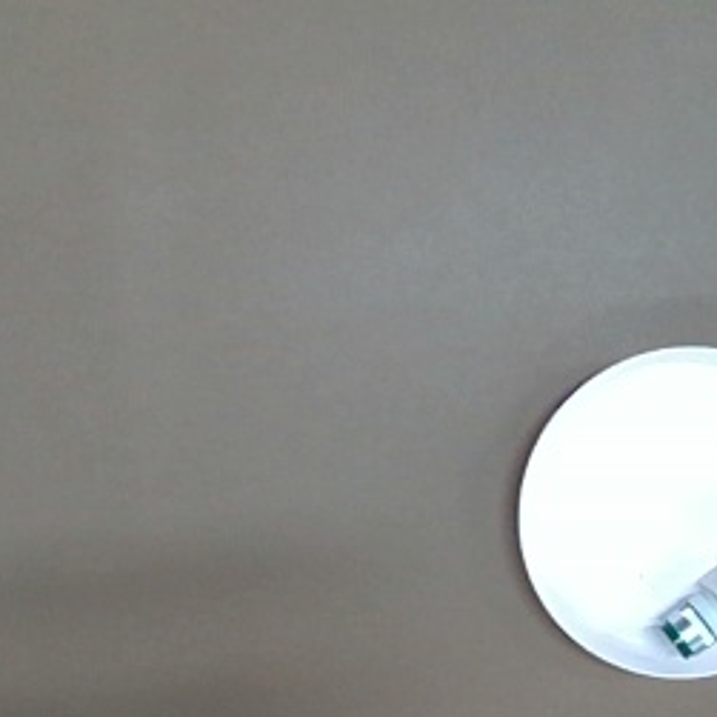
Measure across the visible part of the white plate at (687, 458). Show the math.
True size ~ 18.4 cm
Opposite edges: (687, 349), (687, 678)
Size in pixels = 678 - 349 = 329 px
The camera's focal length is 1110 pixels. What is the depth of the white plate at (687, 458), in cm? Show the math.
Distance from the camera = focal length * true size / size in pixels = 1110 * 18.4 / 329 = 62.1 cm
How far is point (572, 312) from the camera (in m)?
0.612
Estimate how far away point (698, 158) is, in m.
0.600
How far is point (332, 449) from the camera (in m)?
0.622
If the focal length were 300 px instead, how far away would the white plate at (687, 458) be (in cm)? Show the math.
Distance from the camera = focal length * true size / size in pixels = 300 * 18.4 / 329 = 16.8 cm
